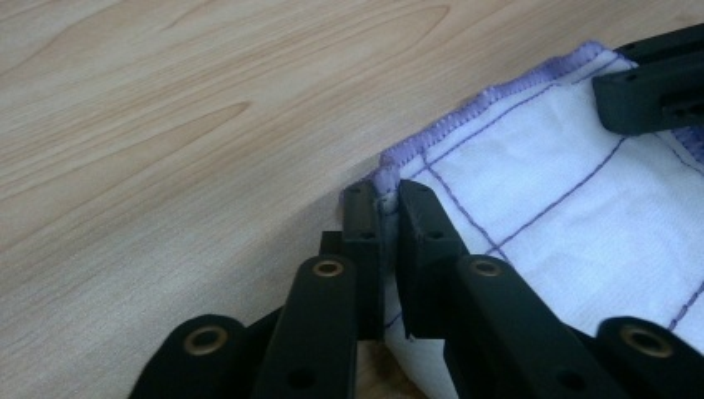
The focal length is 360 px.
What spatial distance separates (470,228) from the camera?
98 mm

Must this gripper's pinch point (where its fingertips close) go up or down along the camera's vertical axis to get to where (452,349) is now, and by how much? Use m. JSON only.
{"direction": "down", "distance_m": 0.023}

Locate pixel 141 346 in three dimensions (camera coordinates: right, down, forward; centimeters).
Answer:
(-5.6, 3.9, 9.5)

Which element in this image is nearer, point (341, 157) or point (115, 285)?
point (115, 285)

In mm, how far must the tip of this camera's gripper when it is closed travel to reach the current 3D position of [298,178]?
31

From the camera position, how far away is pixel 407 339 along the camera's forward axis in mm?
84

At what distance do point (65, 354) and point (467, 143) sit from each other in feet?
0.410

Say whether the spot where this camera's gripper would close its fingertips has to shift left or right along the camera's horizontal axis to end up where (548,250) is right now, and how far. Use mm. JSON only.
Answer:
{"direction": "right", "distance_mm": 43}

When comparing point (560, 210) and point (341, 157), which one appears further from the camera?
point (341, 157)

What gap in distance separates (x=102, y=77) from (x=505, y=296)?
14.5 centimetres

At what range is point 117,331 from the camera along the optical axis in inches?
3.77

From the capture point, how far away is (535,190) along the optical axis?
10.3 centimetres

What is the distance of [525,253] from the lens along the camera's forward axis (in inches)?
3.77

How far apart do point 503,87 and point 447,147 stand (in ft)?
0.118

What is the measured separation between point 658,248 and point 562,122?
1.80 inches

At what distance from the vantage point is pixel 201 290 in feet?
0.335

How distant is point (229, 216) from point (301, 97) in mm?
51

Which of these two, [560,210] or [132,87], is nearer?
[560,210]

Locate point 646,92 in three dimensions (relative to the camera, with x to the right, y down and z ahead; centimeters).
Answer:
(8.2, -3.0, 10.0)

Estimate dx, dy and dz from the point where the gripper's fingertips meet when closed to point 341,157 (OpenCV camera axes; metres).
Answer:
(-0.013, -0.022, 0.010)

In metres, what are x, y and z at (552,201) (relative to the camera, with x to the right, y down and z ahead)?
(0.057, 0.001, 0.102)

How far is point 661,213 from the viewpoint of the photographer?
0.102m

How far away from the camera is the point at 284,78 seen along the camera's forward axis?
0.439ft

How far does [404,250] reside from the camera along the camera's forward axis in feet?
0.277

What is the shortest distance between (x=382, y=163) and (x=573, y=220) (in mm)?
56
